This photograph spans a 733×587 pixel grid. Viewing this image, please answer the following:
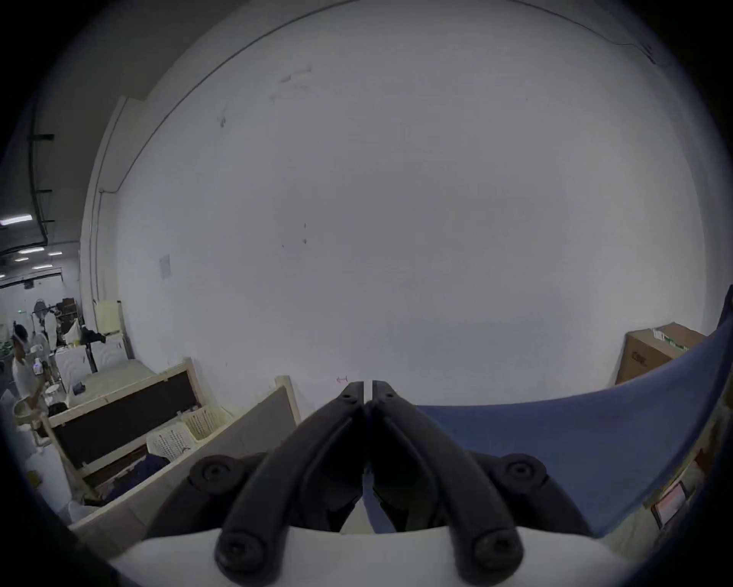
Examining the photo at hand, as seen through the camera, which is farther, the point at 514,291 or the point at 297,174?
the point at 297,174

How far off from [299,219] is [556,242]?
91.6cm

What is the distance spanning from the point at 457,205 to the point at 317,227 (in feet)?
1.58

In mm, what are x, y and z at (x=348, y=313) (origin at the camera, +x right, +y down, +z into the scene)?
(-64, 67, 764)

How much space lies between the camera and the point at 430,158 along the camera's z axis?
0.60 meters

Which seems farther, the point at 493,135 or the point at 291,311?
the point at 291,311

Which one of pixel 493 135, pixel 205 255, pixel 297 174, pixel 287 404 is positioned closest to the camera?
pixel 493 135

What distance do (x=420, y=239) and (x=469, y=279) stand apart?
200mm

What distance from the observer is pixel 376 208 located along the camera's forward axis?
0.68 meters

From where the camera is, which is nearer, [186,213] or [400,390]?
[400,390]

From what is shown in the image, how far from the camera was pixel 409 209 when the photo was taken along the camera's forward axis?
0.65 metres

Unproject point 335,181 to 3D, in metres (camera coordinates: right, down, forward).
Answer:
(-0.112, -0.403, 0.703)

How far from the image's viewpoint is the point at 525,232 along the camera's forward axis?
0.55 m

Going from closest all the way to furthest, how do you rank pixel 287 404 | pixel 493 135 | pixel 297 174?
pixel 493 135 → pixel 297 174 → pixel 287 404

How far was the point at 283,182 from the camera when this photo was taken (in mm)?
760

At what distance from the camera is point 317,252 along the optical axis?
30.00 inches

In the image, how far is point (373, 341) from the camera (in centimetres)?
75.3

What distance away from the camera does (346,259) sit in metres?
0.74

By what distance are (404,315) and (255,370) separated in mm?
774

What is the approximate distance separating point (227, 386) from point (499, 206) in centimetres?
157.0

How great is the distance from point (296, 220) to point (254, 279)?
0.32 metres

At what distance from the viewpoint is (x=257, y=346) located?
91.4cm

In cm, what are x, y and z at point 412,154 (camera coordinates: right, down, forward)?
(15.0, -46.3, 61.4)
